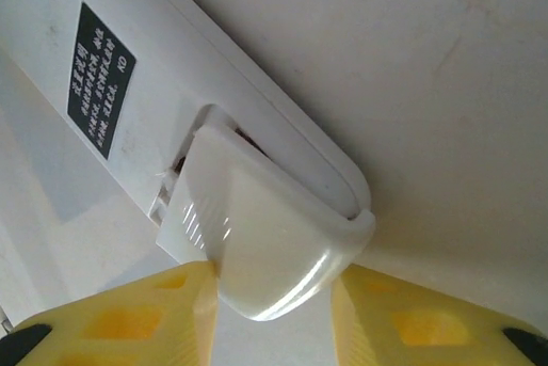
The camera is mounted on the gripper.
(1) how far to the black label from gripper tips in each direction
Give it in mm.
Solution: left 35 millimeters / up 46 millimeters / forward 14 millimeters
